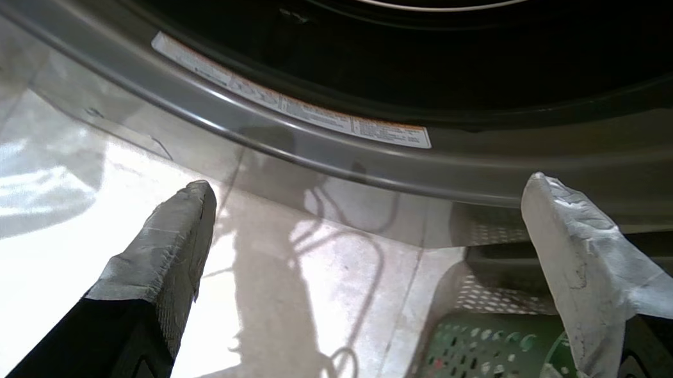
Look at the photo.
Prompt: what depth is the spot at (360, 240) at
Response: 66.8 centimetres.

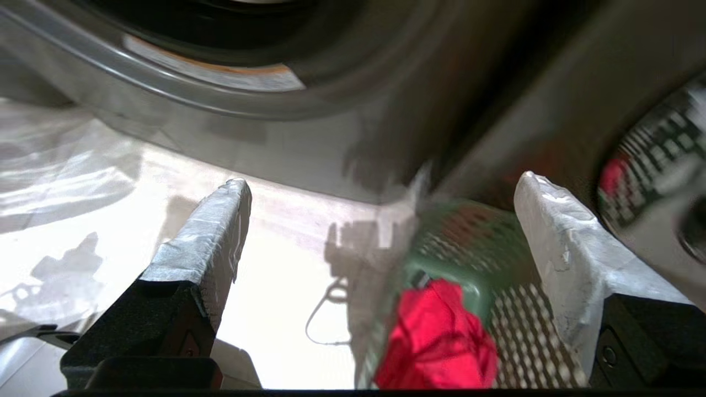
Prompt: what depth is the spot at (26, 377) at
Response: 41.3 centimetres.

